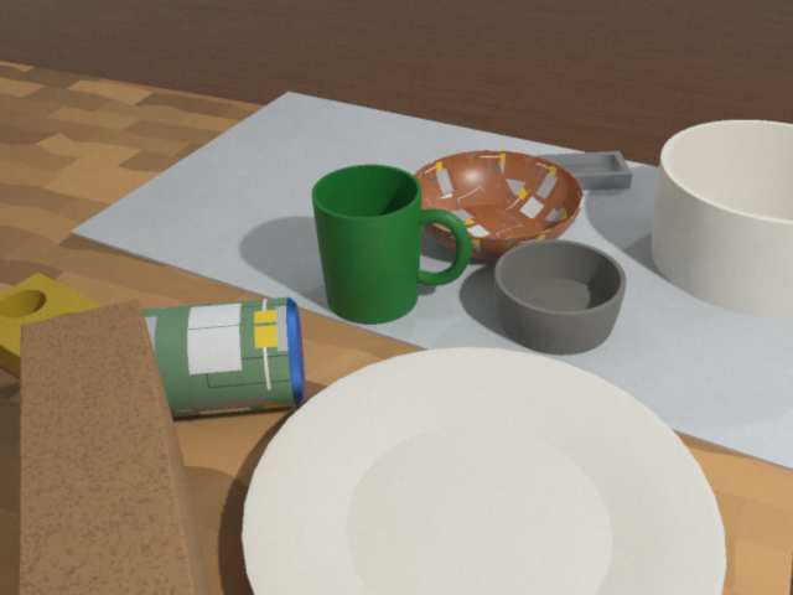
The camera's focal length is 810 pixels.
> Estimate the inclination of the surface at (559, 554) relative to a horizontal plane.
0°
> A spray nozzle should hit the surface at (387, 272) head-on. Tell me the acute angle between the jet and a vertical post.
88°
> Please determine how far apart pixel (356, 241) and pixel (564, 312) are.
13.8 centimeters
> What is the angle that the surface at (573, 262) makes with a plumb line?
5°
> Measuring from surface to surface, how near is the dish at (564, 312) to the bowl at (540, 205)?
0.5 centimeters
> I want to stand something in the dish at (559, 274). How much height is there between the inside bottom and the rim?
2.9 centimeters
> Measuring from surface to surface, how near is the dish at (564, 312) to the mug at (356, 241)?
1.8 centimeters
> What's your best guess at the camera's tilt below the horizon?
37°
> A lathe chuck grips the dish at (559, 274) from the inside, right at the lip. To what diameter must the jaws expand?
7.9 centimeters
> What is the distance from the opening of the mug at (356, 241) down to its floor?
8.3 centimeters
